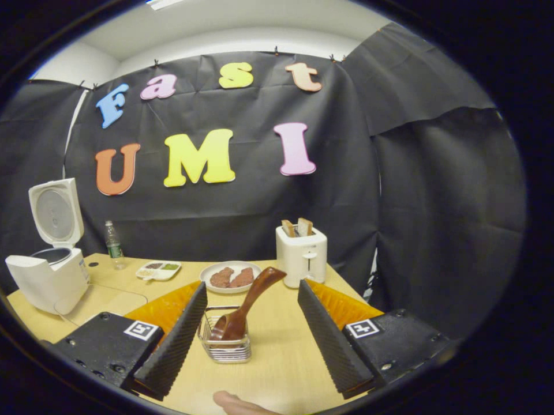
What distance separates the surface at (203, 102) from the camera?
around 777 millimetres
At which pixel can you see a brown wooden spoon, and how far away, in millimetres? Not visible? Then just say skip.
(246, 305), 248 millimetres
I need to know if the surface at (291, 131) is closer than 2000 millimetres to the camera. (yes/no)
yes
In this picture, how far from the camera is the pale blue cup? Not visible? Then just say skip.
skip
